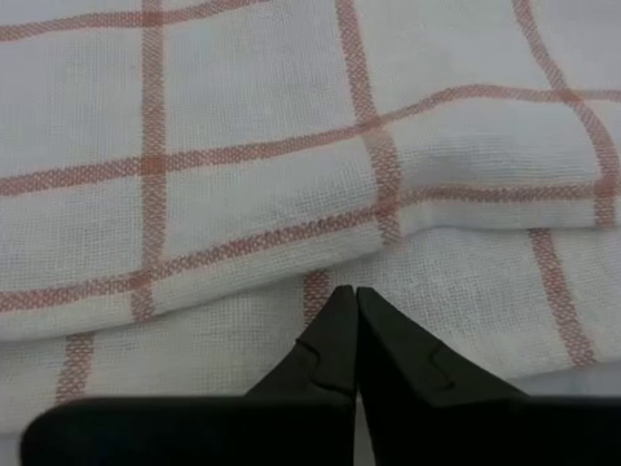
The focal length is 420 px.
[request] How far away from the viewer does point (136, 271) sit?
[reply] Roughly 10.6 cm.
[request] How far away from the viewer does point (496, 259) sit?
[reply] Roughly 11.2 cm.
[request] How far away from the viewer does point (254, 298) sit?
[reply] Roughly 10.9 cm.
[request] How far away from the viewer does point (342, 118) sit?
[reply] Roughly 12.5 cm.
